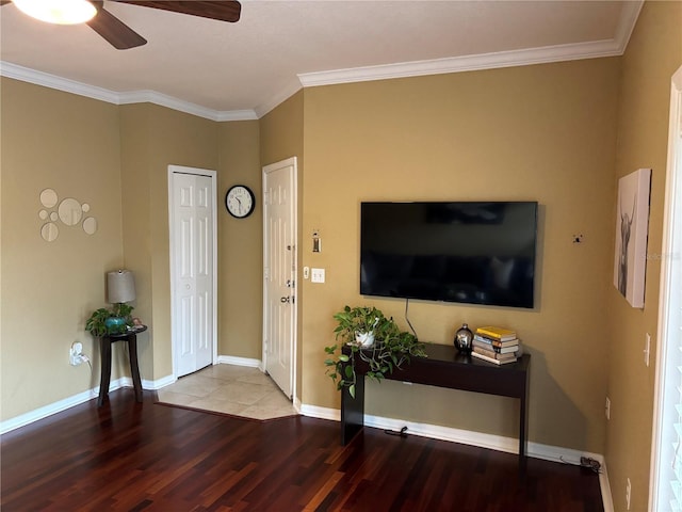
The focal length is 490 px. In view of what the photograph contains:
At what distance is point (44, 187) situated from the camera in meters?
3.75

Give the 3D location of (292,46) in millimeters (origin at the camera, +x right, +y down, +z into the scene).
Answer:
(-299, -1291, 3035)

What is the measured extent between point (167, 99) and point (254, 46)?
1646 mm

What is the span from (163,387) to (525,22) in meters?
4.01

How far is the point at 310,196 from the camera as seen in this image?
3.73 metres

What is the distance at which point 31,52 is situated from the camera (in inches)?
127

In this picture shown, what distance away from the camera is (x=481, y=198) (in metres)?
3.25

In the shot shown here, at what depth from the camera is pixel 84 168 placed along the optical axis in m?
4.07

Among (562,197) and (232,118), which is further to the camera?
(232,118)

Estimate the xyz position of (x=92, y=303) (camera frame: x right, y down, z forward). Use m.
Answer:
(-2.12, 0.40, 4.19)

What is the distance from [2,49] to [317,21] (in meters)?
2.11

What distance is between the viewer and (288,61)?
332cm

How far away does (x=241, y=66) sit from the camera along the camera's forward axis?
11.3ft

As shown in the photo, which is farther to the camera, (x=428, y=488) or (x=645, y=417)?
(x=428, y=488)

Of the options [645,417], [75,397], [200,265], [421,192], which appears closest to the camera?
[645,417]

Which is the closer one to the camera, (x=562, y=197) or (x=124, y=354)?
(x=562, y=197)

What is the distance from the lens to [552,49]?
2996mm

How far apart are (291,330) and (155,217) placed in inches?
62.1

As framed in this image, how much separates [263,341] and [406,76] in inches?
111

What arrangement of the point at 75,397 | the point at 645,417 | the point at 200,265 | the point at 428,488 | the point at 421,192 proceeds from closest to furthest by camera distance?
the point at 645,417, the point at 428,488, the point at 421,192, the point at 75,397, the point at 200,265

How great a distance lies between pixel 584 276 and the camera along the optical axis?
10.0 feet

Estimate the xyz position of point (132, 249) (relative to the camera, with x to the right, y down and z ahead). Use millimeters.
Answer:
(-1858, -62, 4391)

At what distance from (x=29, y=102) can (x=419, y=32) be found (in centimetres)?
288
